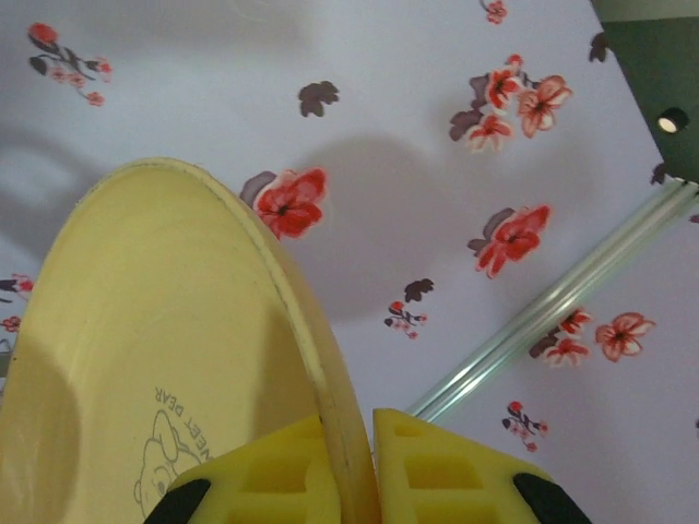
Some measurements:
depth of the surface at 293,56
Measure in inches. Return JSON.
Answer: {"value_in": 15.6}
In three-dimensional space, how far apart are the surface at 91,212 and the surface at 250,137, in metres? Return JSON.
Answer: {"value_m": 0.291}
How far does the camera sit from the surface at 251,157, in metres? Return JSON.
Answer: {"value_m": 0.429}
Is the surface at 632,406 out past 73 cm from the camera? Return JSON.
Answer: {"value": false}
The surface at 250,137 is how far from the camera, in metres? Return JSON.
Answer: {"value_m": 0.419}
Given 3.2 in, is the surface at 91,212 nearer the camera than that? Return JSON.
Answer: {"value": false}
